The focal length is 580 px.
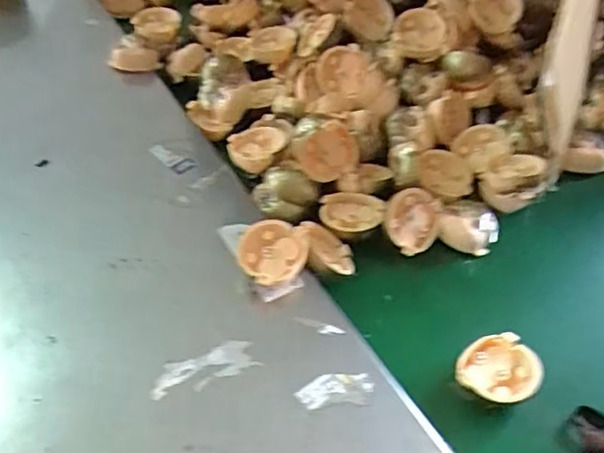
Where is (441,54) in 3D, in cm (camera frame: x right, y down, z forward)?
(13.3, -16.4, 57.6)

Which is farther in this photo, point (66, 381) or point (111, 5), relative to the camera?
point (111, 5)

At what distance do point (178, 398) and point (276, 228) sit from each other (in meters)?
0.138

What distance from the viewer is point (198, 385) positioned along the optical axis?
365 mm

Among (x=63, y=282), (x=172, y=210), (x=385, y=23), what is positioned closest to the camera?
(x=63, y=282)

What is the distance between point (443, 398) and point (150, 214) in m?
0.256

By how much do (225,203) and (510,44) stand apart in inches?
13.61

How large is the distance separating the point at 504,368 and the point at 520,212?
0.155 metres

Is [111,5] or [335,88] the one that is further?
[111,5]

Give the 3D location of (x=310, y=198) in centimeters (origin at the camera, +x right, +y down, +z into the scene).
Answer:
(0.6, -2.3, 48.8)

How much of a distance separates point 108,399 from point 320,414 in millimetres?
133

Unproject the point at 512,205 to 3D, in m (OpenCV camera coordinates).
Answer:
(0.171, -0.016, 0.488)

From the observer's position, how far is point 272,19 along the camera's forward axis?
0.664m

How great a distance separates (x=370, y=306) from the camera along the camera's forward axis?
0.438m

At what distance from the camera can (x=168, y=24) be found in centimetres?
64.0

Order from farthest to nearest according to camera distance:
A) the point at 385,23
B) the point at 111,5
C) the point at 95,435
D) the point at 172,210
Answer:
the point at 111,5 → the point at 385,23 → the point at 172,210 → the point at 95,435

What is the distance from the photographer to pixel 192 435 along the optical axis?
1.120 ft

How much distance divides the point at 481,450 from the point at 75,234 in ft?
1.086

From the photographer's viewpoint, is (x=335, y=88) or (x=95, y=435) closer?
(x=95, y=435)

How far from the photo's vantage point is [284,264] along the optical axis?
0.415 meters

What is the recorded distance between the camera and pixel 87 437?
33.9 centimetres

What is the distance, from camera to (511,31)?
59.8cm

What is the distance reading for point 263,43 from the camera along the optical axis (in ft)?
2.049
